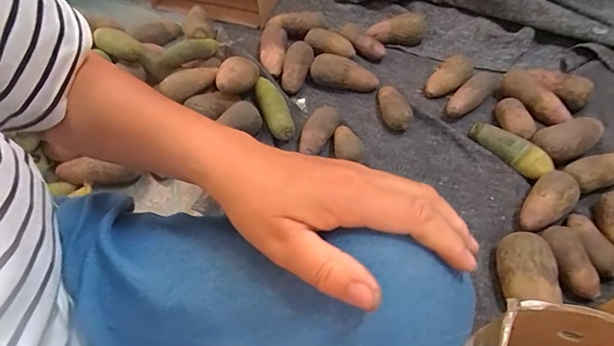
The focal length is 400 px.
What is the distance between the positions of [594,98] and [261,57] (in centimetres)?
85.6

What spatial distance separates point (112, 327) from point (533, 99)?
0.971 metres

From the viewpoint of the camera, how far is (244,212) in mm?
218

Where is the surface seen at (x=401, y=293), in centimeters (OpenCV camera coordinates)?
(4.6, 5.8, 19.6)

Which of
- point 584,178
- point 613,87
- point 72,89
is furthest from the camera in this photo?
point 613,87

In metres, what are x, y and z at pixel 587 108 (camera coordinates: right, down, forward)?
(0.699, -0.160, 1.009)

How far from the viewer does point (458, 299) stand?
0.212m

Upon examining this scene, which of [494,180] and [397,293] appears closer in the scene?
[397,293]

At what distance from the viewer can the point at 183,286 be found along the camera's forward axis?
0.247m

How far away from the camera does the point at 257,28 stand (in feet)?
3.813

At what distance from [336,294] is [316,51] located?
92.9 cm

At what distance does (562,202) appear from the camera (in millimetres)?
756

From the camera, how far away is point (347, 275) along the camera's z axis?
0.189m

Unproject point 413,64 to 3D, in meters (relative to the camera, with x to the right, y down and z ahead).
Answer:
(0.293, -0.299, 1.115)

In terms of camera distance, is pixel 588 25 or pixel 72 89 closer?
pixel 72 89

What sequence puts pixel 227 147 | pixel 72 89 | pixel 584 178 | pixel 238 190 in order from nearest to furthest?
1. pixel 238 190
2. pixel 227 147
3. pixel 72 89
4. pixel 584 178

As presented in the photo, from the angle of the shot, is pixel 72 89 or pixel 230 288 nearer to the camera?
pixel 230 288

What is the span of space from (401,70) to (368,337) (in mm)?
998

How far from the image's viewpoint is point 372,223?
0.208m

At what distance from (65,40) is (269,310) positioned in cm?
23.5

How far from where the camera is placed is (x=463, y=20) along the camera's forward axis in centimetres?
122.3

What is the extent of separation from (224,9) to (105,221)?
1037mm

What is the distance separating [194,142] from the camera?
0.255m
